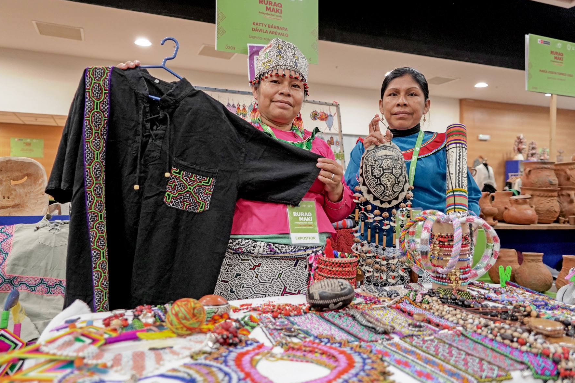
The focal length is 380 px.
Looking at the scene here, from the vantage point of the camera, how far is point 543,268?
276 cm

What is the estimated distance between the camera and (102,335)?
35.1 inches

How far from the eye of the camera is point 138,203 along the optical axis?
1482 mm

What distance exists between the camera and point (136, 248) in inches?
56.6

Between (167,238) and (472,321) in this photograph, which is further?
(167,238)

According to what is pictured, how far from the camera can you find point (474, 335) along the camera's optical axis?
40.6 inches

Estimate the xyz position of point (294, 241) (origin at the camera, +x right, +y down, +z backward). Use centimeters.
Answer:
(3, 19, -148)

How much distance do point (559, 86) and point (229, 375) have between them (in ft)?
13.6

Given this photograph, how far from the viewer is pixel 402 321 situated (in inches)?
43.9

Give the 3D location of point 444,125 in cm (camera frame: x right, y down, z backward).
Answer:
(375, -157, -912)

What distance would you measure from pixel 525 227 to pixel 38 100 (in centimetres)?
697

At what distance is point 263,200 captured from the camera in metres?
1.57

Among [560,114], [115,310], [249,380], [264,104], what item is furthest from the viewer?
[560,114]

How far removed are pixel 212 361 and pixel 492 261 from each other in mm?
1057

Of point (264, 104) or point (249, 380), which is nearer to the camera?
point (249, 380)

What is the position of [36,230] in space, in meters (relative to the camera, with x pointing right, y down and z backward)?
(-1.48, 0.23, -2.26)

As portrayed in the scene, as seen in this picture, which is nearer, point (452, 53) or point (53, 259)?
point (53, 259)

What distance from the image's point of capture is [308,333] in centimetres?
101

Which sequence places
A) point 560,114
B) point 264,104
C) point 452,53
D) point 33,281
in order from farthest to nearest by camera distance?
point 560,114 → point 452,53 → point 33,281 → point 264,104

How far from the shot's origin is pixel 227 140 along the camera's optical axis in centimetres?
157

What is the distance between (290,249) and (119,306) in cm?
69

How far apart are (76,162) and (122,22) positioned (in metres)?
4.24

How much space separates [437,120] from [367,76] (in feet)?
8.95
